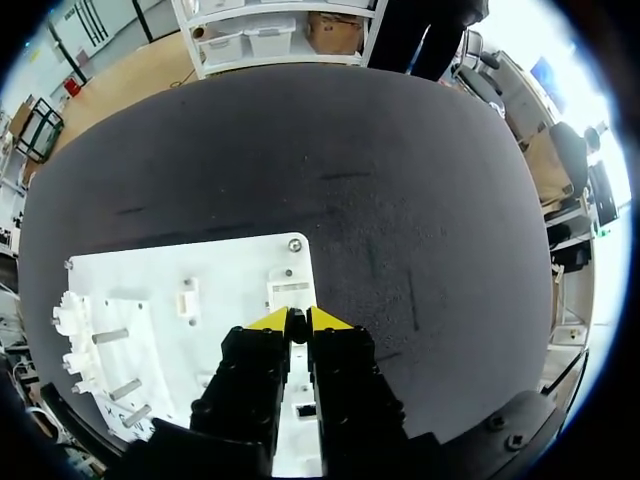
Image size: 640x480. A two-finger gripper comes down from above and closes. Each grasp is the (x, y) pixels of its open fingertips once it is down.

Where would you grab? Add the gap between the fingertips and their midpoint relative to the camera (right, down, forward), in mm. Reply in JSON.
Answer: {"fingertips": [[171, 301], [208, 304]], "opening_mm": 34, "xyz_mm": [-88, 51, 133]}

